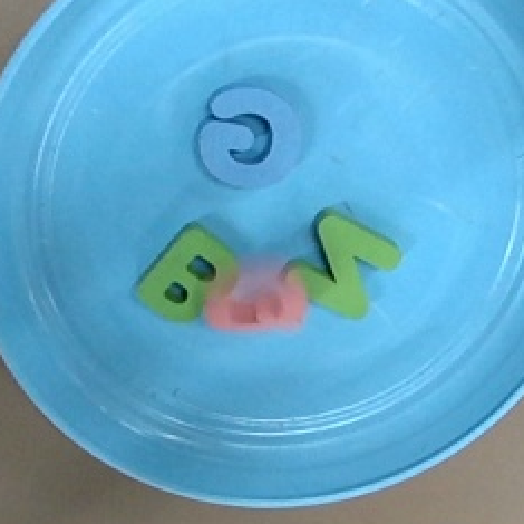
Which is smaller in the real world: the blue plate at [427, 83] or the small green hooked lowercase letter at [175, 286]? the small green hooked lowercase letter
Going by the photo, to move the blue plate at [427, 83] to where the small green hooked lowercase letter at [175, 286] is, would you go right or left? left
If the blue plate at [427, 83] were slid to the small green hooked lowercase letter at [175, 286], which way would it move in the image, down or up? down
